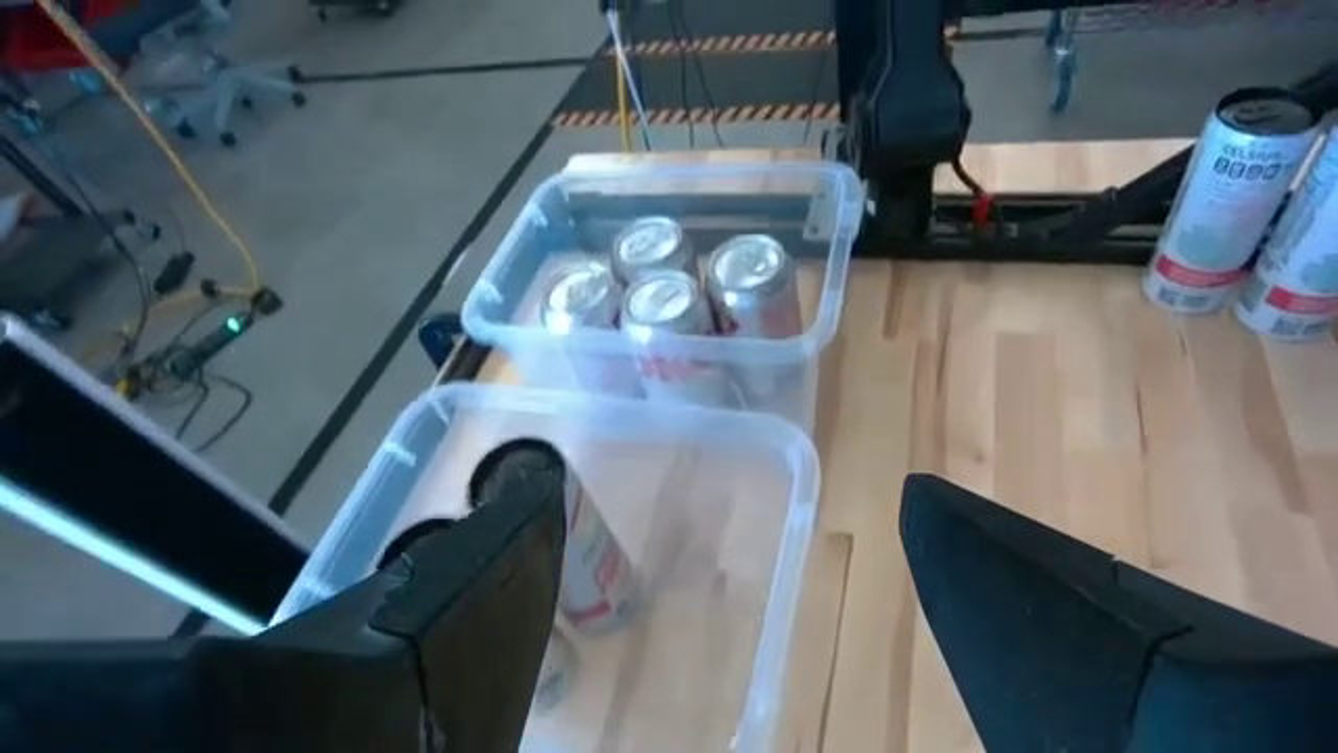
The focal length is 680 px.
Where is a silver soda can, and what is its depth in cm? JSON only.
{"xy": [653, 247], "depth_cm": 51.4}
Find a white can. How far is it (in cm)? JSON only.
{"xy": [1288, 300], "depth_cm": 46.0}
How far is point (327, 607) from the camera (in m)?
0.063
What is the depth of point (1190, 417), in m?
0.462
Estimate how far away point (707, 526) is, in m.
0.491
